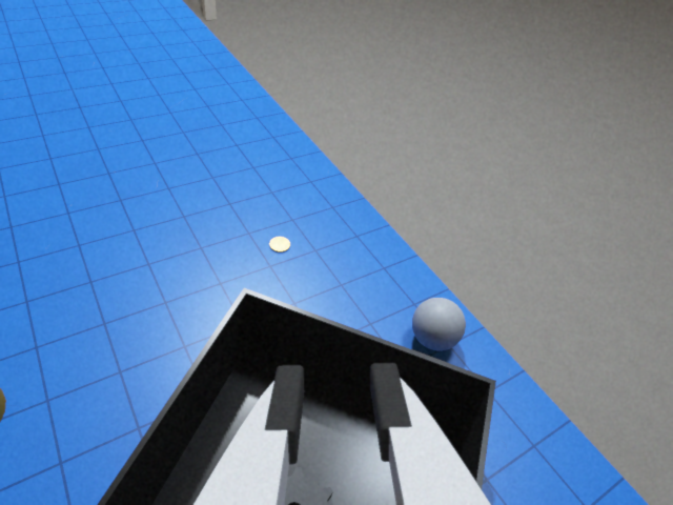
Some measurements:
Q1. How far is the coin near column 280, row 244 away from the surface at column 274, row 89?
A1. roughly 1.669 metres

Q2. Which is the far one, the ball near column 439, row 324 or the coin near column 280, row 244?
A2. the coin

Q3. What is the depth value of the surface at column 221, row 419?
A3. roughly 0.306 metres

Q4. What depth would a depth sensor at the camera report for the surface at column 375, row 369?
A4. roughly 0.162 metres

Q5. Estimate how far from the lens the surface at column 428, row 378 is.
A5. roughly 0.296 metres

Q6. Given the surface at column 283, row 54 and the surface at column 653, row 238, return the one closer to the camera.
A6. the surface at column 653, row 238

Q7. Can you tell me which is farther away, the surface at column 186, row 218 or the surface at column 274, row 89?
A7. the surface at column 274, row 89

